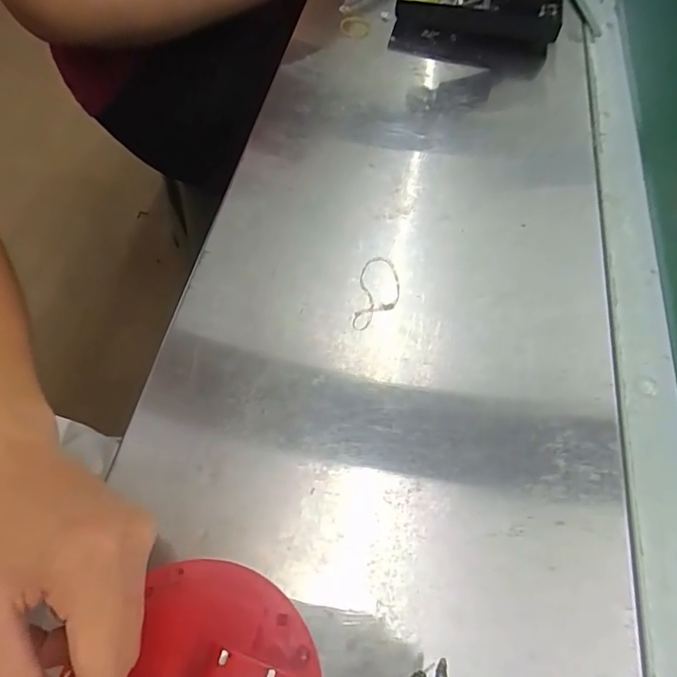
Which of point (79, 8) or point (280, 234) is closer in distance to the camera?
point (280, 234)

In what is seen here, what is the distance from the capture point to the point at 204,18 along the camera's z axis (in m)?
0.587

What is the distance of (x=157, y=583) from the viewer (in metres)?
0.260

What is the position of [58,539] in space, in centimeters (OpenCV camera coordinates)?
(-10.2, 7.3, 18.3)

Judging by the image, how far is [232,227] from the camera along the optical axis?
39.4 cm

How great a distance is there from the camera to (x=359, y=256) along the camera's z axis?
378 mm

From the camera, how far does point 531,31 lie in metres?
0.506

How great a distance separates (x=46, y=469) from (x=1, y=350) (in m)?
0.090

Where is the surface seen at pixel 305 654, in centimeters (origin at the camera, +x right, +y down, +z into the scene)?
(-1.6, 15.8, 25.2)

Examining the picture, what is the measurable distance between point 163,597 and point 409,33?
0.540 metres

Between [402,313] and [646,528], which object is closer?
[646,528]

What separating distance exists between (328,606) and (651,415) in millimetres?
256

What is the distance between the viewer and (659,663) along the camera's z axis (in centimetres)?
25.3

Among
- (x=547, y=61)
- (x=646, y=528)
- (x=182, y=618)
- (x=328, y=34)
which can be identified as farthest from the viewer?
(x=328, y=34)

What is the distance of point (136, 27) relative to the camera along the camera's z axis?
576 millimetres

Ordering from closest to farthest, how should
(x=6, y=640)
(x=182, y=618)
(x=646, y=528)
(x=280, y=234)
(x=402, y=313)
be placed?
(x=6, y=640)
(x=182, y=618)
(x=646, y=528)
(x=402, y=313)
(x=280, y=234)

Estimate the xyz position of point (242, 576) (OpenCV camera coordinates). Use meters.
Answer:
(-0.050, 0.125, 0.264)

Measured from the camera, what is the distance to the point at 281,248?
38.4 cm

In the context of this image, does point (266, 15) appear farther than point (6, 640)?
Yes

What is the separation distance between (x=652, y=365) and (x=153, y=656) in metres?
0.341

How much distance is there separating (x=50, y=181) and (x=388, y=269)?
79.28 inches

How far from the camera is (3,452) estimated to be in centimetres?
21.3

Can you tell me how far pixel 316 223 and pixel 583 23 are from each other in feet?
1.259
